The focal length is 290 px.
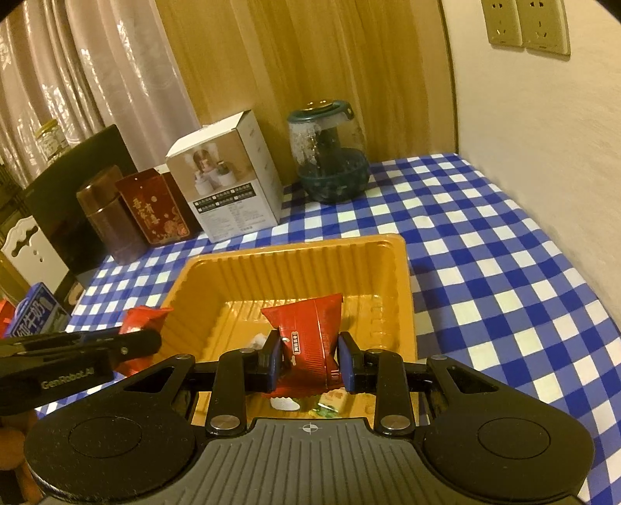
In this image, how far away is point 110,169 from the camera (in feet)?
1.501

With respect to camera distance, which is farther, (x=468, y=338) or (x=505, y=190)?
(x=505, y=190)

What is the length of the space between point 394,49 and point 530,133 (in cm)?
28.2

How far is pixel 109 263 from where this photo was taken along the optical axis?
56.3 cm

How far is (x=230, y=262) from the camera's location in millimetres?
345

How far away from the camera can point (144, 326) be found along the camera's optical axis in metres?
0.186

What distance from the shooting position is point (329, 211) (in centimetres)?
47.3

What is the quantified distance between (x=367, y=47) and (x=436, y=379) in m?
0.538

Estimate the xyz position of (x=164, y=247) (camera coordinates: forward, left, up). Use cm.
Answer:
(54.0, 29.6, 4.4)

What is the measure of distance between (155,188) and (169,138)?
1.036 meters

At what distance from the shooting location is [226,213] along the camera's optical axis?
0.462m

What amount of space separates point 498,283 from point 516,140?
0.234 metres

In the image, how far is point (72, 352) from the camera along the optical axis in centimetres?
10.8

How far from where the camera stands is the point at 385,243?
288mm

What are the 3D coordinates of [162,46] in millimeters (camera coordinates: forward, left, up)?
(924, 690, 1036)

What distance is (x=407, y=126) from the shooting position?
19.78 inches

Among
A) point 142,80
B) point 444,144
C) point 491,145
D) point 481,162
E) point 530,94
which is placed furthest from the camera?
point 142,80

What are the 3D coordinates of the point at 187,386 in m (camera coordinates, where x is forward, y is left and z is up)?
(0.074, 0.036, -0.034)

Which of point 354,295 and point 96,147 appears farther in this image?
point 96,147

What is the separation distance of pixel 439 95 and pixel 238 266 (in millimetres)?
491

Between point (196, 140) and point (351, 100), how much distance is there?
28.6cm

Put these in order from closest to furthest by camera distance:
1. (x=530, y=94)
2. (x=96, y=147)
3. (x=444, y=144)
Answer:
(x=530, y=94), (x=444, y=144), (x=96, y=147)

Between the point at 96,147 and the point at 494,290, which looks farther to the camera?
the point at 96,147
